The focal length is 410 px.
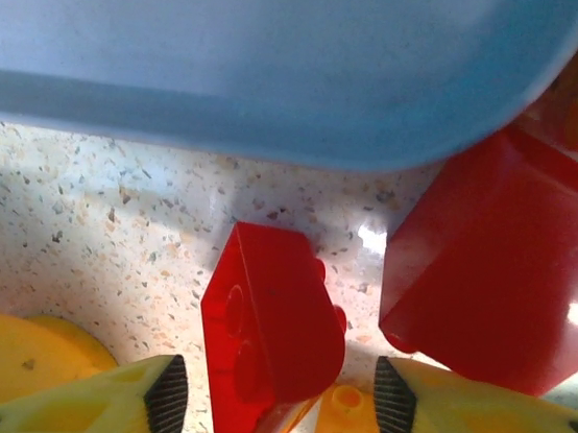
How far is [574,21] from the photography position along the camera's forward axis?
62mm

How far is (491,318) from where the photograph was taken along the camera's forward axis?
68mm

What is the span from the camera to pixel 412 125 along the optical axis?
8.3 cm

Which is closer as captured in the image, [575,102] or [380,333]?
[575,102]

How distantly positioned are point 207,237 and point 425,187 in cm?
6.0

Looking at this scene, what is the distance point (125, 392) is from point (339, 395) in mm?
74

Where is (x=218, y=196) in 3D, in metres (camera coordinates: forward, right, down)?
(0.109, -0.019, -0.005)

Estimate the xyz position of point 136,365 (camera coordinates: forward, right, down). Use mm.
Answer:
(81, -31, 30)

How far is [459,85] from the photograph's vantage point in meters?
0.079

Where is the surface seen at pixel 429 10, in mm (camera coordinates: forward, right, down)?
(76, 26, -38)

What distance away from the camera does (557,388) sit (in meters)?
0.108

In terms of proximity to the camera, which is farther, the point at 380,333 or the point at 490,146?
the point at 380,333

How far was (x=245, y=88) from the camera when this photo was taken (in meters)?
0.091

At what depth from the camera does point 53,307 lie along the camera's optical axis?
0.149 meters

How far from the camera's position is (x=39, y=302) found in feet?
0.490

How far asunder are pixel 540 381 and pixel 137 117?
98 millimetres

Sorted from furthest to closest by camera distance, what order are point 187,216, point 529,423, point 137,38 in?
point 187,216 > point 137,38 > point 529,423

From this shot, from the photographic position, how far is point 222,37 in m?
0.088

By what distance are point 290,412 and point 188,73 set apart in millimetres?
74

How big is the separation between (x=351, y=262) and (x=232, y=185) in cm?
3.7

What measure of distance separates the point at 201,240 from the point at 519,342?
0.081 metres

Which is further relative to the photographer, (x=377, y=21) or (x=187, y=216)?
(x=187, y=216)

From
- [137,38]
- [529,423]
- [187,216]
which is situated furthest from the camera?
[187,216]
